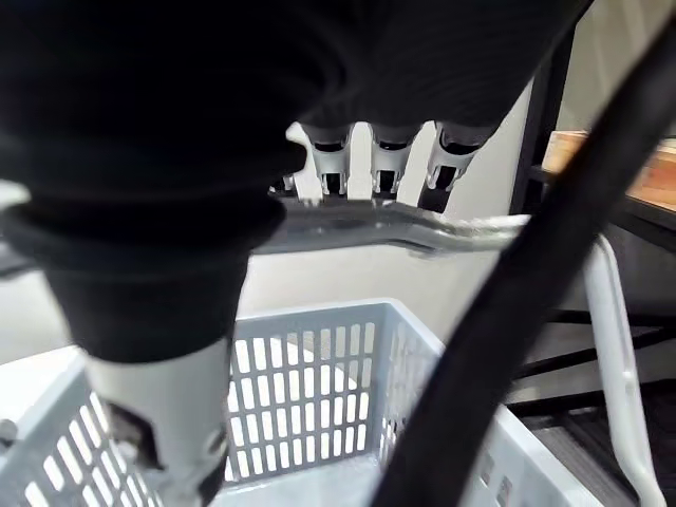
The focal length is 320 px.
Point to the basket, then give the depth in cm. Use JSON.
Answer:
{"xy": [318, 392], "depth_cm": 32.6}

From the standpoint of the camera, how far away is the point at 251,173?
58 millimetres

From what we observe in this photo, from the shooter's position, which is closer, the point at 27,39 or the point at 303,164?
the point at 27,39

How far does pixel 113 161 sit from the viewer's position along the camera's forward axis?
0.047 m

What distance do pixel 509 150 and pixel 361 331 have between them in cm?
55.0

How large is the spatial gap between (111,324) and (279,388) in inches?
10.91

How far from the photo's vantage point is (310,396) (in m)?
0.328

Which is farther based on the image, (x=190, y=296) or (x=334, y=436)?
(x=334, y=436)

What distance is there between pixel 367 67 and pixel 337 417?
35.3 cm

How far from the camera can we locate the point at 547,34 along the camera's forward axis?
60 mm

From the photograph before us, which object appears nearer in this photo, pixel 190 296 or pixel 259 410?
pixel 190 296

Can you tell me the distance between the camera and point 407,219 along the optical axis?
11.3 cm

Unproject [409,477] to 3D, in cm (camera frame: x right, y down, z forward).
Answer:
(1.5, 4.0, 6.1)

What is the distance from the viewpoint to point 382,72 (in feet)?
0.215

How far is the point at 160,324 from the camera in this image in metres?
0.064

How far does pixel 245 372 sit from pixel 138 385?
24.5 centimetres

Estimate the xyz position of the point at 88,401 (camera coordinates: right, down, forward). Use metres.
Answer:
(-0.167, 0.094, 0.219)

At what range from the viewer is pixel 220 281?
65 millimetres
